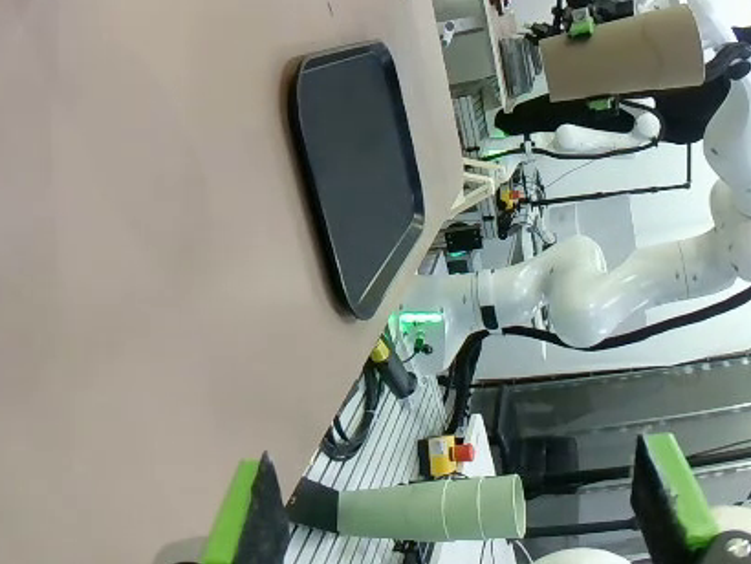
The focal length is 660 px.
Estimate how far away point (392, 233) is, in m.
0.833
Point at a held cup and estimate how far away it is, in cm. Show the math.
Pixel: (629, 55)
Edges: (617, 20), (628, 95)
Apparent span = sqrt((628 - 617)^2 + (95 - 20)^2) = 76 px
True span ≈ 7.7 cm
Distance = focal length * true span / apparent span = 660 * 7.7 / 76 = 66.9 cm
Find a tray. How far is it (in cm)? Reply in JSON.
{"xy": [354, 169], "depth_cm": 74.2}
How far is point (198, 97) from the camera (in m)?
0.421
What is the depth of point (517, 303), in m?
1.121
